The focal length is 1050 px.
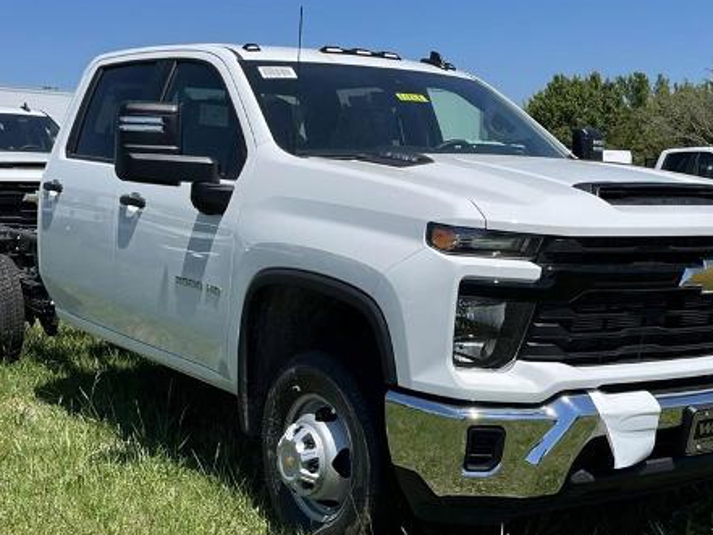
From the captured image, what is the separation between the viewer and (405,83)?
16.6 ft

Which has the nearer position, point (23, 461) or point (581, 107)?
point (23, 461)

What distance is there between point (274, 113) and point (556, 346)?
1.78m

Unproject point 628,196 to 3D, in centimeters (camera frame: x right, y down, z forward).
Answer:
(94, -25, 359)

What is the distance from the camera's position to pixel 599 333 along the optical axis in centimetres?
331

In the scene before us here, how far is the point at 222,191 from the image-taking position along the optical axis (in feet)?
14.0

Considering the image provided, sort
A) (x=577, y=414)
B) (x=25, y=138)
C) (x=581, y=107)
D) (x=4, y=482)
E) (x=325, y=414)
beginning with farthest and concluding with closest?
(x=581, y=107)
(x=25, y=138)
(x=4, y=482)
(x=325, y=414)
(x=577, y=414)

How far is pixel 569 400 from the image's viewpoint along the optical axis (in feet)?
10.5

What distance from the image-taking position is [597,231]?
3225 mm

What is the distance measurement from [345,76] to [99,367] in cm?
304

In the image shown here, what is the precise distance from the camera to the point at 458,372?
10.6 ft

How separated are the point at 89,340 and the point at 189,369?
3386 mm

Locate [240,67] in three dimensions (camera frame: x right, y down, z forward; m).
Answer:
(-0.50, -0.87, 4.62)

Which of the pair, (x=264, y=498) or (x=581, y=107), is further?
(x=581, y=107)

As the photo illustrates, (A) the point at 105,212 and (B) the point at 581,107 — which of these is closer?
(A) the point at 105,212

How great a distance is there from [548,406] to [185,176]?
1.77 meters

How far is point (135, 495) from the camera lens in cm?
448

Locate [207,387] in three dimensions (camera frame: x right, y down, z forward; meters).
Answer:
(-0.90, 0.73, 6.41)

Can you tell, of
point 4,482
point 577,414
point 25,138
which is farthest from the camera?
point 25,138

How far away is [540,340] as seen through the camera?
3.25 meters

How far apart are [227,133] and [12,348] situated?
10.2ft

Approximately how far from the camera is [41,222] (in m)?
5.87

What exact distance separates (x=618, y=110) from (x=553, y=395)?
71.3 m
